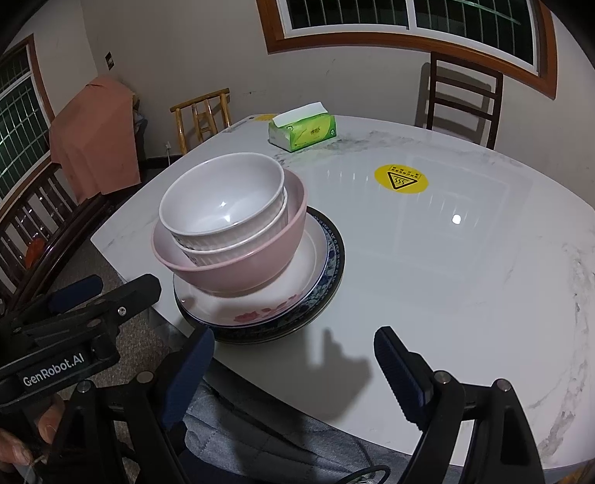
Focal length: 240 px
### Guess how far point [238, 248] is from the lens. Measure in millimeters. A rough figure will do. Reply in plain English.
I'd say 170 millimetres.

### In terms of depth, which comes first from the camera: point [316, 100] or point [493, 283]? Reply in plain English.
The nearer one is point [493, 283].

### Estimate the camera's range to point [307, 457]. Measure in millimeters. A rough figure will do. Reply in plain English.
Its depth is about 159 millimetres.

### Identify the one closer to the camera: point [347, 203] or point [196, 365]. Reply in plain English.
Point [196, 365] sits closer.

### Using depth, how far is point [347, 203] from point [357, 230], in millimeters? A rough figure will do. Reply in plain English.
Close to 59 millimetres.

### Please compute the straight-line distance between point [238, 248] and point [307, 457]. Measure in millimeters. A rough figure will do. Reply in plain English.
210 millimetres

